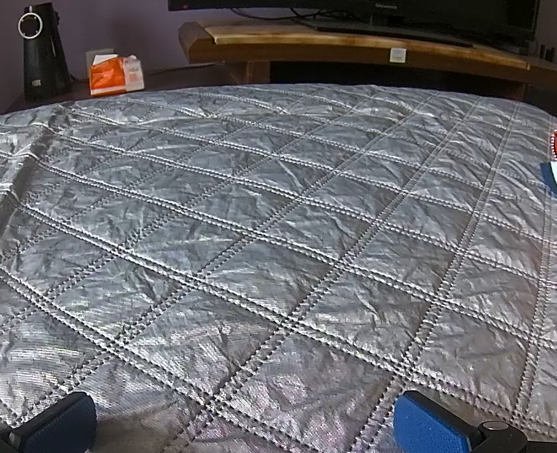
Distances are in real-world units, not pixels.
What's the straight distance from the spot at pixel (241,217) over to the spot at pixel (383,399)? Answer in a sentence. The distance separating the spot at pixel (241,217) and the spot at pixel (383,399) is roughly 14.2 centimetres.
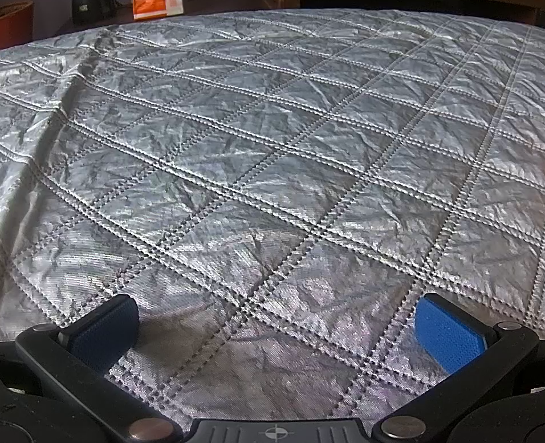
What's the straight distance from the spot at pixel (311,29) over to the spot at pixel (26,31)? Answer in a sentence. The distance separating the spot at pixel (311,29) and the spot at pixel (26,31) is roughly 84.9 centimetres.
